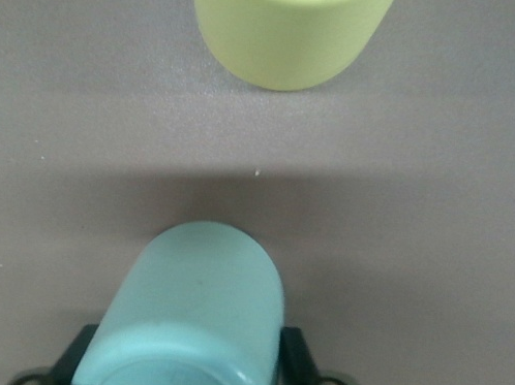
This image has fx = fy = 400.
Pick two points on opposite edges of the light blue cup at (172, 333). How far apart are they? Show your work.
True size ≈ 5.8 cm
Endpoints: (96, 333), (278, 333)
Size in pixels = 278 - 96 = 182 px
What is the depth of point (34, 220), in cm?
18.4
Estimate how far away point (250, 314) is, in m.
0.128
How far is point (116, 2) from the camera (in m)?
0.168
